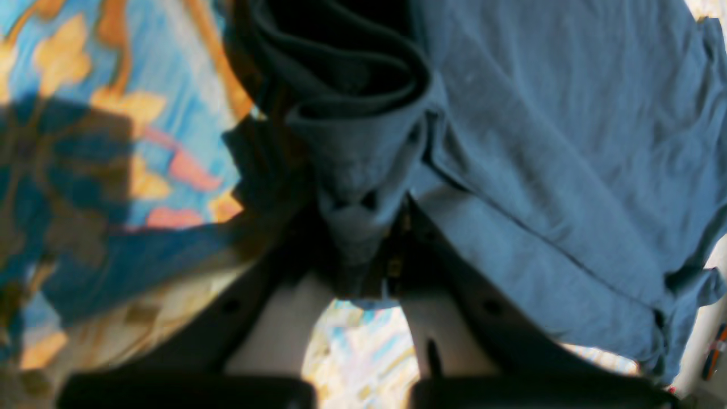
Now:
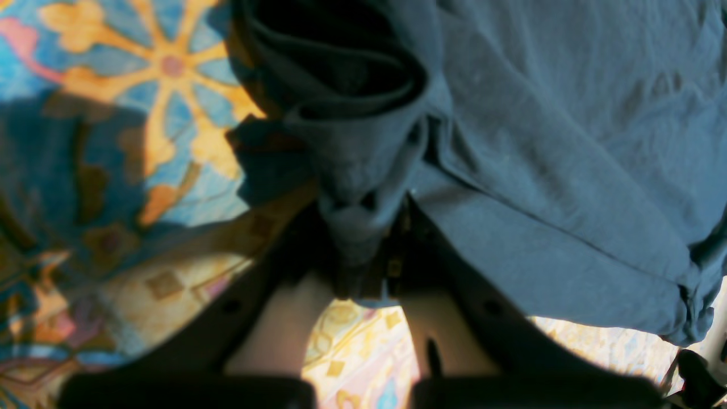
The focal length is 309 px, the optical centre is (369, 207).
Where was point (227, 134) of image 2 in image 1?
moved
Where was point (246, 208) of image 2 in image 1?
moved
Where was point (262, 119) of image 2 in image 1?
moved
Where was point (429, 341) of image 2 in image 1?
on the gripper
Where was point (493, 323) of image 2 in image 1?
on the gripper
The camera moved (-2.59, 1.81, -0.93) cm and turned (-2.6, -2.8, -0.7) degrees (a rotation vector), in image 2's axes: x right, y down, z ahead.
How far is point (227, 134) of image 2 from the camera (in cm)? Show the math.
In image 1: it moved, so can't triangulate
Estimated depth ≈ 8.9 cm
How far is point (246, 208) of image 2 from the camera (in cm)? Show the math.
In image 1: it moved, so can't triangulate
Estimated depth ≈ 9.7 cm
